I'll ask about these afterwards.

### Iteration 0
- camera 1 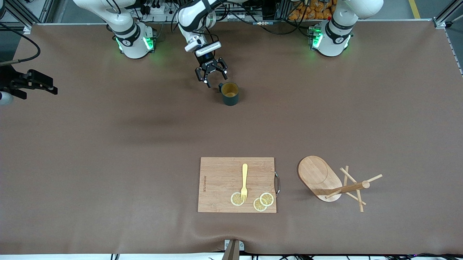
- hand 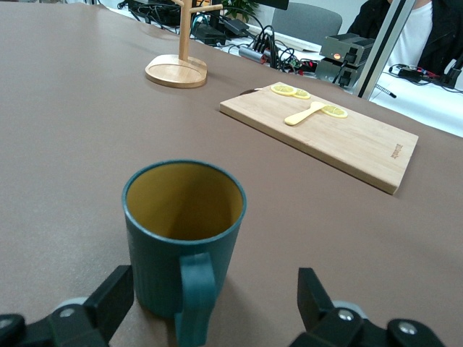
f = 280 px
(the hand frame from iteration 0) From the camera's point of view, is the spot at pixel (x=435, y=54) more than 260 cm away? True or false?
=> false
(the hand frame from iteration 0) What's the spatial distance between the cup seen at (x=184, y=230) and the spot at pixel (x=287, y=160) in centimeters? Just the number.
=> 22.5

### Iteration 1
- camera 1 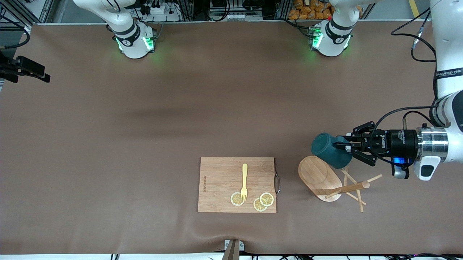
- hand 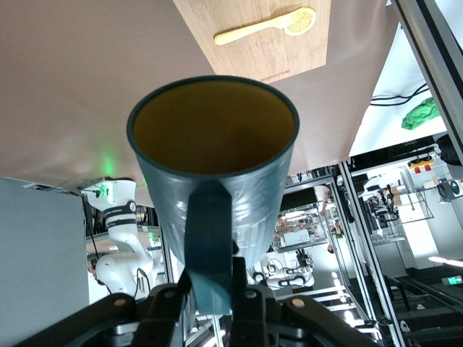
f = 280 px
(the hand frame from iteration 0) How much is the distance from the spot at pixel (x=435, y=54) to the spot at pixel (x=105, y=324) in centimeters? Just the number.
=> 170.2
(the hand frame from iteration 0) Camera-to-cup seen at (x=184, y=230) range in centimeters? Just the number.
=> 26.1
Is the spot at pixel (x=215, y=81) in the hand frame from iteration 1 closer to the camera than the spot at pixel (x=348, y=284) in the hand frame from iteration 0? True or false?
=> true
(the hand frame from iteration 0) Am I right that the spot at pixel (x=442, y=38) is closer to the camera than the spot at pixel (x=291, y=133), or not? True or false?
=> false
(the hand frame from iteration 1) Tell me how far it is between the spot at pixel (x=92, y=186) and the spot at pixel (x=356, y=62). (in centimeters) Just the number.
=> 99.9
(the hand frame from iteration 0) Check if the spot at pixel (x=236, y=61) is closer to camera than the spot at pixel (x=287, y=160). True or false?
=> false
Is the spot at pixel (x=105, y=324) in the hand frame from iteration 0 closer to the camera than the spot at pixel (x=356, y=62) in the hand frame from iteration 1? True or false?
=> true
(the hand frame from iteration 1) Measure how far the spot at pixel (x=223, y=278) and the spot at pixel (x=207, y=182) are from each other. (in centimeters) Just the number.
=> 3.7
